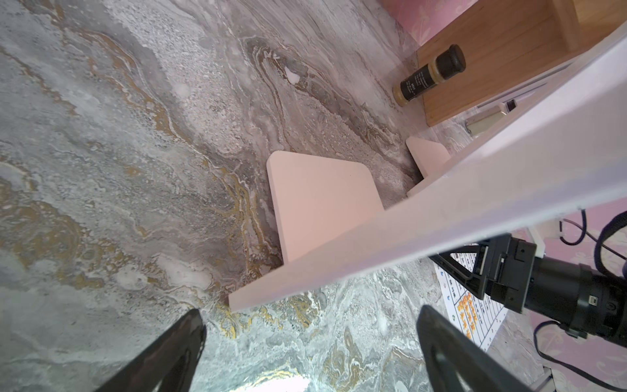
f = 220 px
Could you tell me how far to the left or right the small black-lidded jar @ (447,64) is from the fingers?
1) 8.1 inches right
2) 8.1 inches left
1
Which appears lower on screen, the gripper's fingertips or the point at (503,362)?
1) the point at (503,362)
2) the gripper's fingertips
1
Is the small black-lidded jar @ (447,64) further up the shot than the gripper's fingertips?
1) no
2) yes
2
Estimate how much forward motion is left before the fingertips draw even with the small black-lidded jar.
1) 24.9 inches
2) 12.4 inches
2
